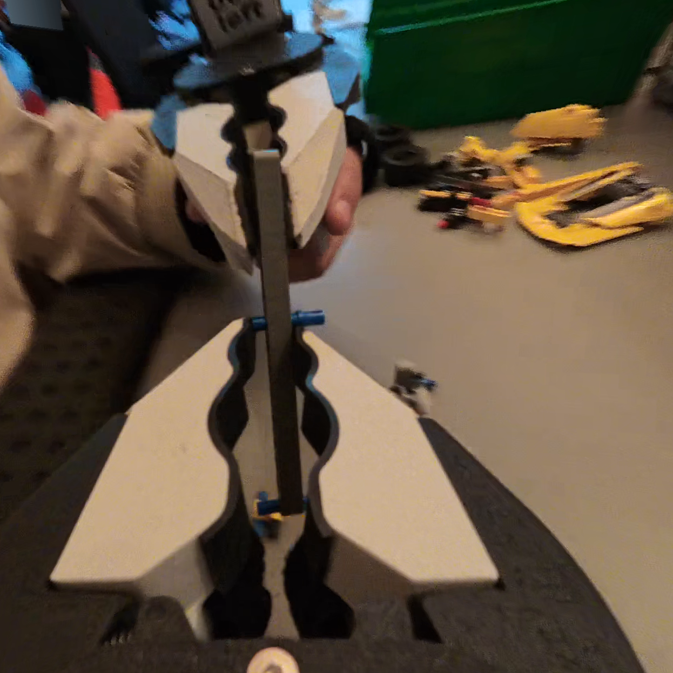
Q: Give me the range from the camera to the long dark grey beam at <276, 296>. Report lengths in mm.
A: 133
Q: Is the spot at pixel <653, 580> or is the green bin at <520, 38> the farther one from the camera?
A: green bin at <520, 38>
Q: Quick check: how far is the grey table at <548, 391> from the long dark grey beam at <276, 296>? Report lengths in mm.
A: 199
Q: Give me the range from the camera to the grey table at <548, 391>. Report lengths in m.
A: 0.27
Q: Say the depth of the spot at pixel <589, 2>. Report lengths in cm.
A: 47
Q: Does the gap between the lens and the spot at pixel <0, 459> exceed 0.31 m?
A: no
